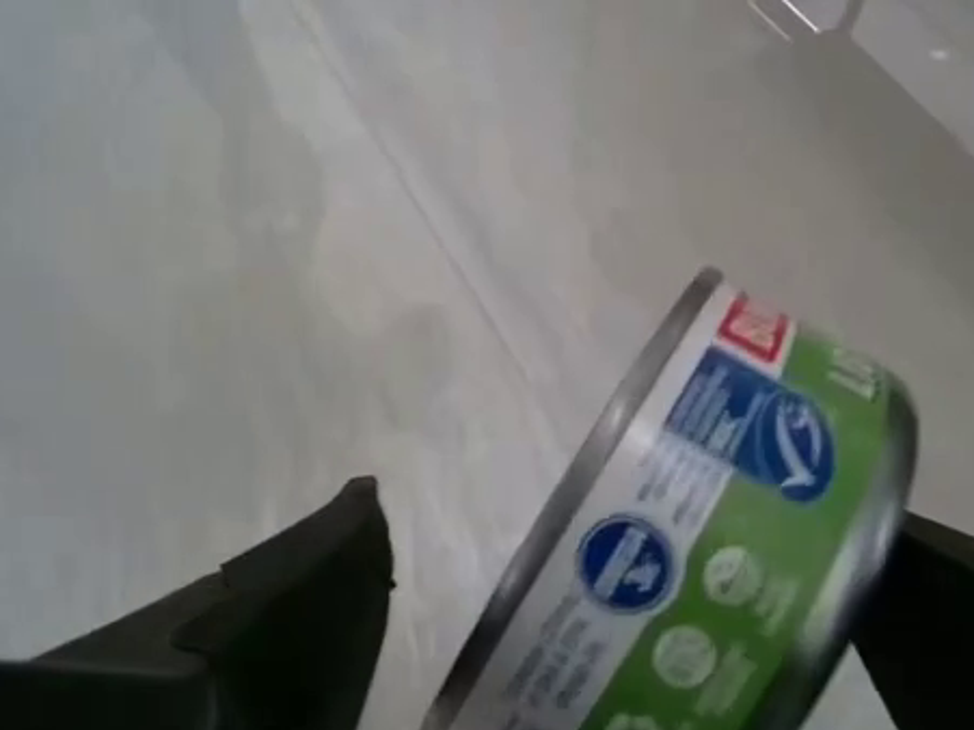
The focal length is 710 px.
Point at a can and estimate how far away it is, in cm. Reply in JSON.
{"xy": [657, 644], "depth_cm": 7.7}
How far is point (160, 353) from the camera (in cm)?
17.5
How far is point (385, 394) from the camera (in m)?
0.17
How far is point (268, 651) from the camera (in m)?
0.07
